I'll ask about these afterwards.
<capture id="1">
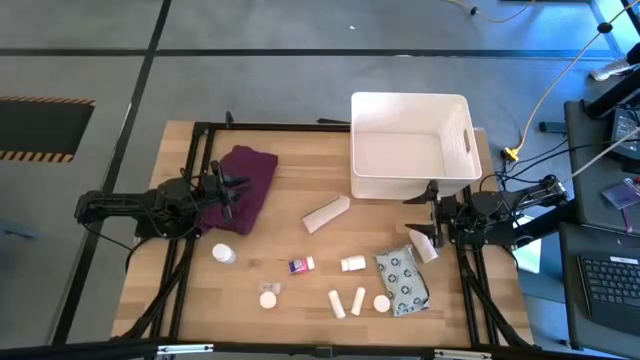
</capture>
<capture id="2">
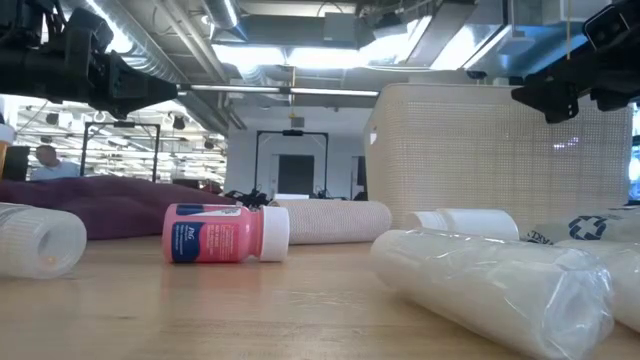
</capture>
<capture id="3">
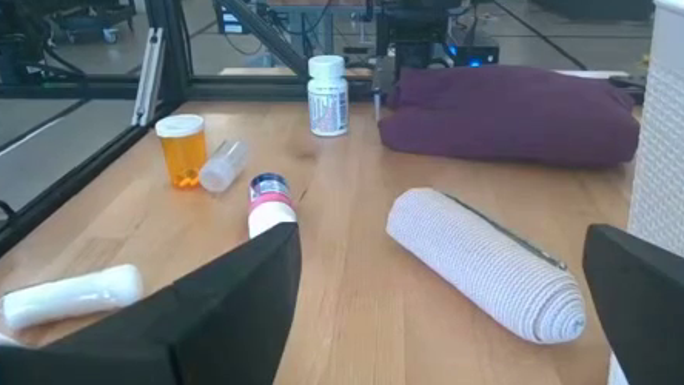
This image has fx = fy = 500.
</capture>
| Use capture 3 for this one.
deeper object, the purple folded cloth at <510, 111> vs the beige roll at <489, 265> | the purple folded cloth |
